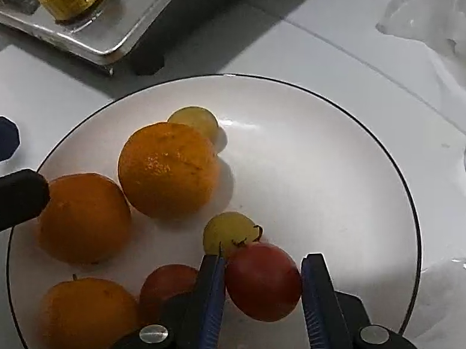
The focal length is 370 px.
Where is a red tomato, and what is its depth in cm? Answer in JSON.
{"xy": [261, 277], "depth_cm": 11.5}
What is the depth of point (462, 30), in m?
0.23
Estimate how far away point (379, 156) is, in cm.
16.0
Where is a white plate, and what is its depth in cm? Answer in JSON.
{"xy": [301, 166], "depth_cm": 18.1}
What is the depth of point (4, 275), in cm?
15.8
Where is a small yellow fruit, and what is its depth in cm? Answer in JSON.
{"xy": [208, 120], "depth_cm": 18.1}
